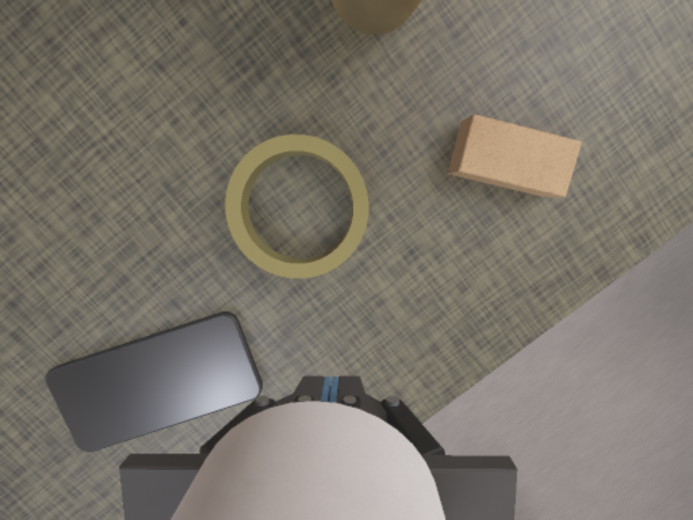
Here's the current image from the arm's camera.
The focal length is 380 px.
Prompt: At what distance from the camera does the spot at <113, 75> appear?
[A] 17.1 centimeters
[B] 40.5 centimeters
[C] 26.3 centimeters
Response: C

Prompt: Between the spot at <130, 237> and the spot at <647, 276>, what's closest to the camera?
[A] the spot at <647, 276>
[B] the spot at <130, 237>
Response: B

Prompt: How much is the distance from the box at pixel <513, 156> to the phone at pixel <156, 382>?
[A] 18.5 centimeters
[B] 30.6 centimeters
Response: B

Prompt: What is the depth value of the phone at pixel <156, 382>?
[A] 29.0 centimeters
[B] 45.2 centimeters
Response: A

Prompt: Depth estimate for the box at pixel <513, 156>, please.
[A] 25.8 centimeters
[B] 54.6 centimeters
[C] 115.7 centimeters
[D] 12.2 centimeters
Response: A

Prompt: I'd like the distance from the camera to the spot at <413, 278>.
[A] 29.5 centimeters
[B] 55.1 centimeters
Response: A

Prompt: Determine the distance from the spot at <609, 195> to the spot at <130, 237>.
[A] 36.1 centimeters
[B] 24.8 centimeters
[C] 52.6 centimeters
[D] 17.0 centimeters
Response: A

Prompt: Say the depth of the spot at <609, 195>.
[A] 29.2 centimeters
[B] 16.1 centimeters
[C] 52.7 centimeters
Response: A

